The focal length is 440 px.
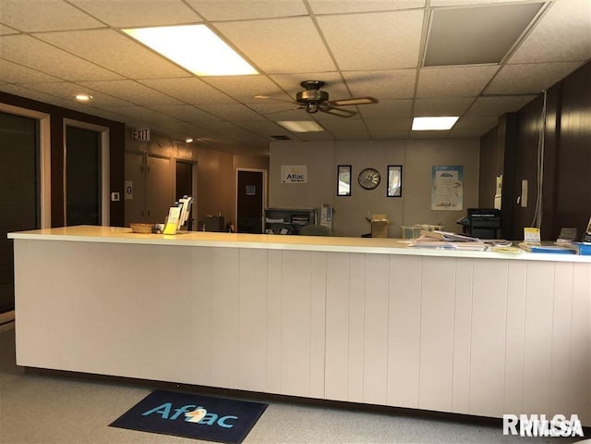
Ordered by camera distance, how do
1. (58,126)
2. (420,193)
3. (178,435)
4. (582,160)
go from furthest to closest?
(420,193)
(58,126)
(582,160)
(178,435)

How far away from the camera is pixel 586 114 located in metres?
2.96

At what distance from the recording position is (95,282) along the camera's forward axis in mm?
3055

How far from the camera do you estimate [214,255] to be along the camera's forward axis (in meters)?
2.87

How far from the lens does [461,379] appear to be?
2.55 metres

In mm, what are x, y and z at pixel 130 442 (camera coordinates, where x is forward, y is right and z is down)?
(2344, -877, 1171)

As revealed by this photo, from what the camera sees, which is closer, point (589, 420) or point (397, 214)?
point (589, 420)

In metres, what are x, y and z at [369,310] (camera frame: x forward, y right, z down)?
(2.66, 0.45, 0.53)

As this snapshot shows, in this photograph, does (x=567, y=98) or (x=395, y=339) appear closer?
(x=395, y=339)

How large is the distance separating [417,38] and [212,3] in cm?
124

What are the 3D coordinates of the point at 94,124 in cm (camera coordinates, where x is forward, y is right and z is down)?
(560, -255, -124)

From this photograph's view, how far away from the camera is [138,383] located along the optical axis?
3051 millimetres

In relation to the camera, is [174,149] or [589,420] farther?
[174,149]

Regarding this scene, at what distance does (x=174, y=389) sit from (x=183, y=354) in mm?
264

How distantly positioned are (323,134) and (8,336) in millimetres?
4639

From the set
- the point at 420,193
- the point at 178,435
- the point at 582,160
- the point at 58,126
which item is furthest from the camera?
the point at 420,193

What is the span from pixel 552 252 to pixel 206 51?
2471 mm

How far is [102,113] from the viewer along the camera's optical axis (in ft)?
17.6

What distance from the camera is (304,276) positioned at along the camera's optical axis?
108 inches

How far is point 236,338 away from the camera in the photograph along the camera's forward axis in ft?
9.35

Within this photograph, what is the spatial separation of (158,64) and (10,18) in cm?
99

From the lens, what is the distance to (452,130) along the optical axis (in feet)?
20.1

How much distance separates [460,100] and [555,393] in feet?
9.23
